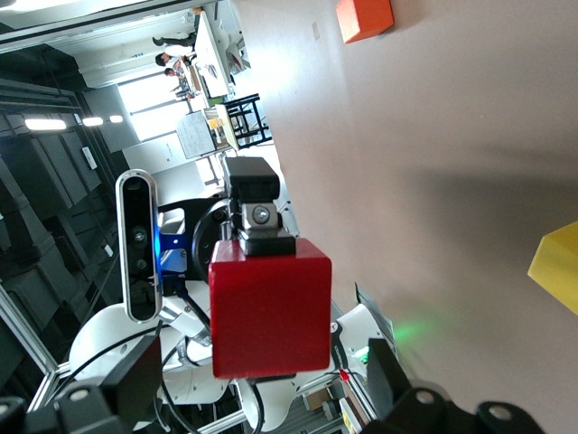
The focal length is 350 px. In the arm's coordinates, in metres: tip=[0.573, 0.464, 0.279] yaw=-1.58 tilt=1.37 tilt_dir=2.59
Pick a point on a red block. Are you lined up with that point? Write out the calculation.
Red block: at (269, 300)
Spot straight below the gripper: (289, 336)
Offset right in the picture ≈ -0.017 m
Offset up in the picture ≈ 0.008 m
Picture right, in the arm's axes = (cos(yaw), sin(yaw)) = (cos(-1.58), sin(-1.58)) = (-0.009, -1.000)
Picture up, in the arm's axes = (-sin(yaw), cos(yaw)) = (1.000, -0.009)
Move = offset right * picture right + offset up * picture up = -0.017 * (-0.009, -1.000) + 0.008 * (1.000, -0.009) = (0.008, 0.017) m
Goal = tip + move = (0.573, 0.464) + (0.008, 0.017) = (0.581, 0.481) m
Distance to move = sqrt(0.008^2 + 0.017^2) = 0.019 m
Lined up (within 0.02 m)? 0.019 < 0.02, so yes
